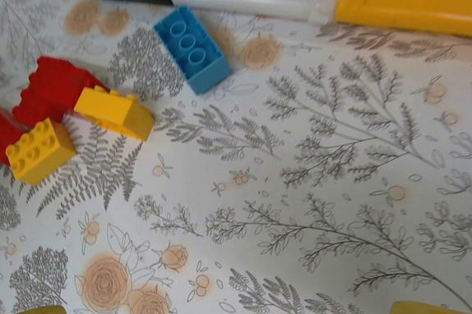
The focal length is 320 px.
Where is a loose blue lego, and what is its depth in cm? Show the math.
Position in the image: (192, 48)
Edges: (174, 61), (211, 37)
Size in the image = √((211 - 174)² + (61 - 37)²) = 44 px
True size ≈ 3.2 cm
Distance from the camera = focal length × true size / size in the image = 320 × 3.2 / 44 = 23.3 cm
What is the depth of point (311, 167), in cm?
20.6
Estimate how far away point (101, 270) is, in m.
0.233
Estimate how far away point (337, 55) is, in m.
0.219
